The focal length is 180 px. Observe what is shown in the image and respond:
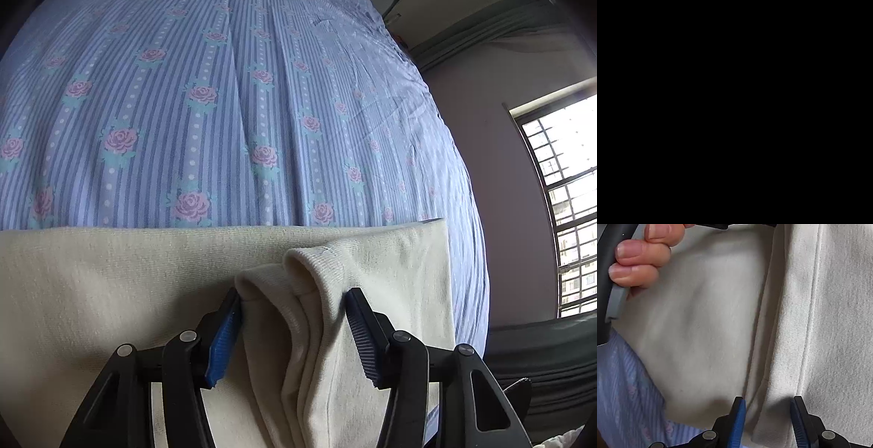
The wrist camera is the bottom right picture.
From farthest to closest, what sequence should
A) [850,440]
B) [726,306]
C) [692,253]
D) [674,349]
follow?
[692,253] > [674,349] > [726,306] > [850,440]

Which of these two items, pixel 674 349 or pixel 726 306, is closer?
pixel 726 306

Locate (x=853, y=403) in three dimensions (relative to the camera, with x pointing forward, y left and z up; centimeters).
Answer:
(9.6, -7.9, -4.6)

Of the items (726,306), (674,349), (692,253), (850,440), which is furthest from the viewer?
(692,253)

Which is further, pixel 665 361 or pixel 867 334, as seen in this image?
pixel 665 361

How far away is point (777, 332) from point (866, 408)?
0.086m

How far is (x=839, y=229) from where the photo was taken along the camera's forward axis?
0.122 metres

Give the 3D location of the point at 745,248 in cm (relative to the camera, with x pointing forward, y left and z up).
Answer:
(17.1, -0.7, 9.1)

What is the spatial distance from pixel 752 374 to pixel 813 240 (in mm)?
125

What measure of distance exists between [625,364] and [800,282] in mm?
263

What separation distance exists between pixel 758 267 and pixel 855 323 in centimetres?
9.8

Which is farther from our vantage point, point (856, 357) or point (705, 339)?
point (705, 339)

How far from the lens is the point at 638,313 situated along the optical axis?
0.231 metres

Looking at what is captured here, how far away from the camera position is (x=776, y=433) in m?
0.114

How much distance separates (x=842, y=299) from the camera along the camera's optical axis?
11.5 cm

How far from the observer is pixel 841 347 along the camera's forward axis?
0.109 m

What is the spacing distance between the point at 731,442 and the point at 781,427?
55 mm

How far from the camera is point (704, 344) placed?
0.163 meters

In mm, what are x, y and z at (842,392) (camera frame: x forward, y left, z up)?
(101, -72, -38)

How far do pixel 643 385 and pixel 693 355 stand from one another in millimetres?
96

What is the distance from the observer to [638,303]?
23.9cm

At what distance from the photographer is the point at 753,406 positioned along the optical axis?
0.127 meters

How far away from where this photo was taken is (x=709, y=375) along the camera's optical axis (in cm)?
15.5
